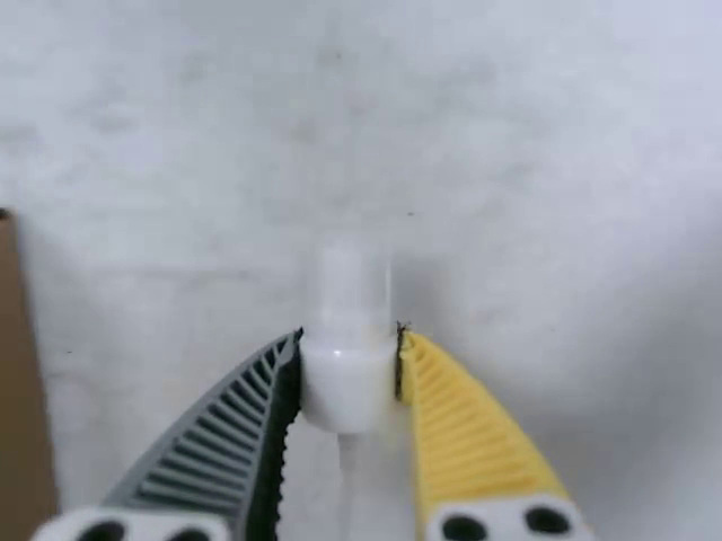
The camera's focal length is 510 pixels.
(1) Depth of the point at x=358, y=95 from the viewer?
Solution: Roughly 13.3 cm.
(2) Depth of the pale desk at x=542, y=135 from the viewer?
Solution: Approximately 13.5 cm.
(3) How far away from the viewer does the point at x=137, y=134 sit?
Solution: I'd say 14.0 cm.
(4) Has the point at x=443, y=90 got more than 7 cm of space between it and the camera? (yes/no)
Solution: yes
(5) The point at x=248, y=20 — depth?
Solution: Its depth is about 12.9 cm.
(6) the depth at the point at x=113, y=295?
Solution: Close to 15.6 cm.
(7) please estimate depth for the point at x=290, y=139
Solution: Estimated at 13.8 cm.
